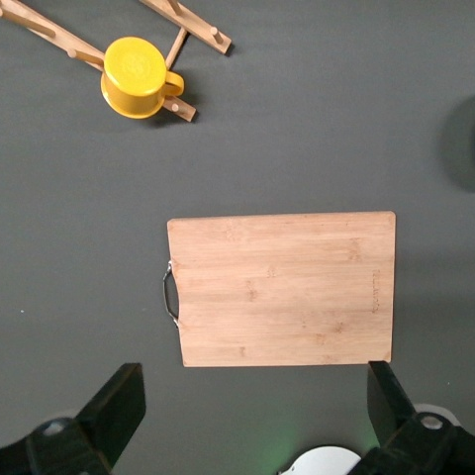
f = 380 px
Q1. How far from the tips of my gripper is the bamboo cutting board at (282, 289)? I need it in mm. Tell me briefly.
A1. About 415 millimeters.

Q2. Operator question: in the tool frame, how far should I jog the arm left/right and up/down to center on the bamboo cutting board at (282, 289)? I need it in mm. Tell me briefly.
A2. Shift 12 millimeters right and 46 millimeters down.

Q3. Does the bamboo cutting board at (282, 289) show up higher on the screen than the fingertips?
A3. Yes.

